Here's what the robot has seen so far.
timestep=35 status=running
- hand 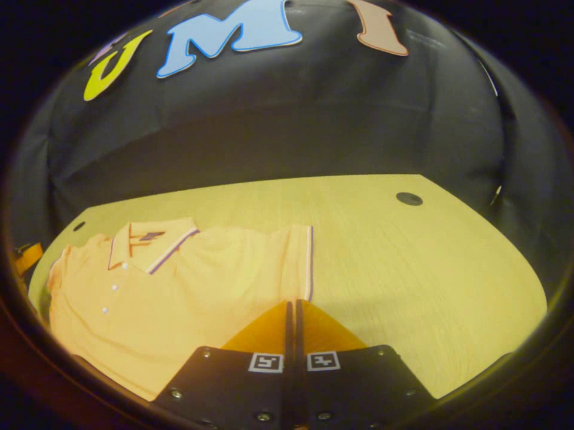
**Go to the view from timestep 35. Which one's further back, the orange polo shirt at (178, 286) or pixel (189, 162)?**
pixel (189, 162)

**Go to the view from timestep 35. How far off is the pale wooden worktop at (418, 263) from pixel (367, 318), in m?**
0.106 m

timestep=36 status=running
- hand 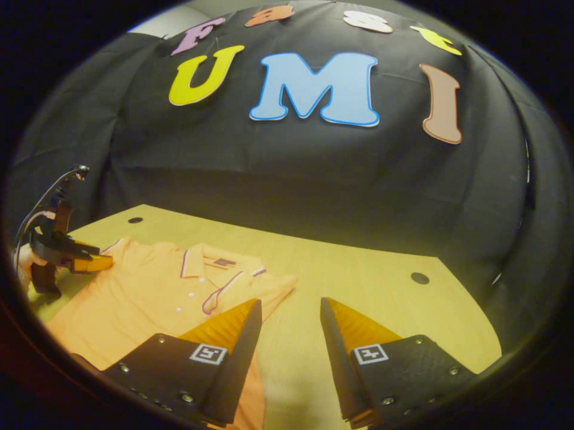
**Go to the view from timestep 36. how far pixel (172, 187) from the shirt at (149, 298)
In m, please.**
0.498 m

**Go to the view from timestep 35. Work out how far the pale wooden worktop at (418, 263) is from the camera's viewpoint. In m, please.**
0.186 m

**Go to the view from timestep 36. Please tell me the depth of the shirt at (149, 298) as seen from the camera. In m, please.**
0.214 m

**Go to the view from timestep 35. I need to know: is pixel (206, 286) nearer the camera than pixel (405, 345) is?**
no

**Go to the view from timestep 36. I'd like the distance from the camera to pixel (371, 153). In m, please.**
0.430 m

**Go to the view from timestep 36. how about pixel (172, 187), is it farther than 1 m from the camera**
no

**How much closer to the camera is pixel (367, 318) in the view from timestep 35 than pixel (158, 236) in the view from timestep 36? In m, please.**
0.306 m

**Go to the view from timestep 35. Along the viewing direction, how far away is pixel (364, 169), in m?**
0.433 m

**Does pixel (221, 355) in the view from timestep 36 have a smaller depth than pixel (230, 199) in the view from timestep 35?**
yes

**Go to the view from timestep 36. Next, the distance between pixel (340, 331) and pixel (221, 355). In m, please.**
0.070 m

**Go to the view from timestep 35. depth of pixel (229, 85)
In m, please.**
0.301 m

